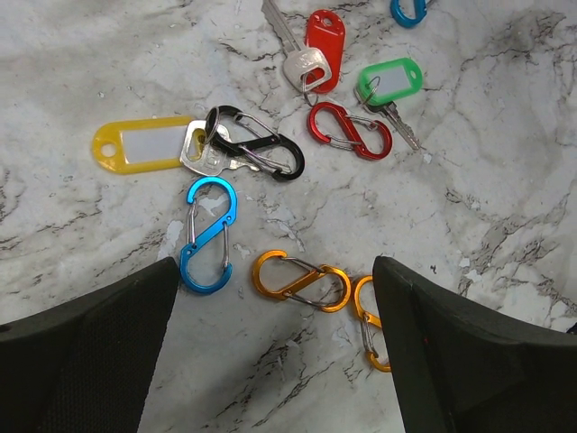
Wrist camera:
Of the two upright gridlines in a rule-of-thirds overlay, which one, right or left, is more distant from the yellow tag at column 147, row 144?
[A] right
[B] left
[A] right
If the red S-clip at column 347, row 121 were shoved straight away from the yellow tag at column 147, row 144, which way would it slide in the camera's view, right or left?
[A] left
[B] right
[B] right
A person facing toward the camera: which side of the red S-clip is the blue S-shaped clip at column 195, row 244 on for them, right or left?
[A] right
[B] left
[A] right
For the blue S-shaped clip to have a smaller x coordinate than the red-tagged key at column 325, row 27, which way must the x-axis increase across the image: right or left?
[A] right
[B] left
[A] right
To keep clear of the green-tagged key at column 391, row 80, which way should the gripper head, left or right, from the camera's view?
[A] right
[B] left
[B] left
